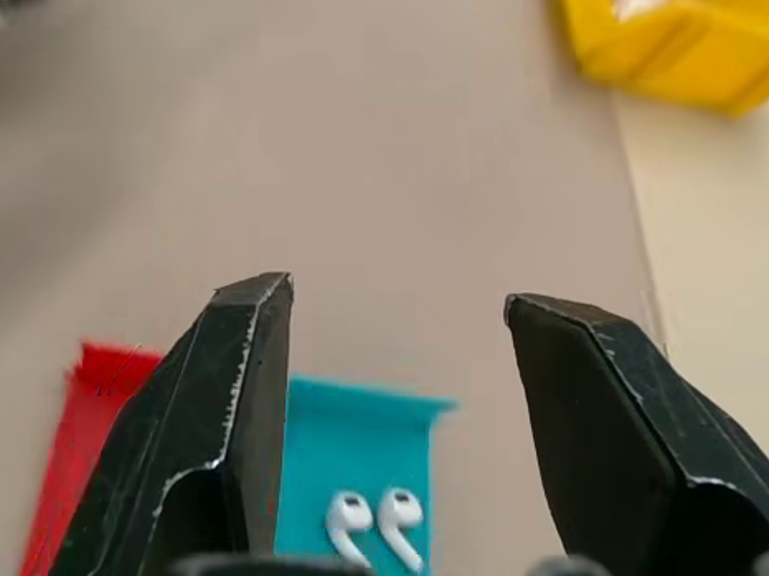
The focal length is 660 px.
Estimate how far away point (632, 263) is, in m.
0.37
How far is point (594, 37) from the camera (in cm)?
39.1
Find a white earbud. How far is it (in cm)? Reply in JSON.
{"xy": [400, 507], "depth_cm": 25.2}
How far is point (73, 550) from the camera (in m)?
0.06
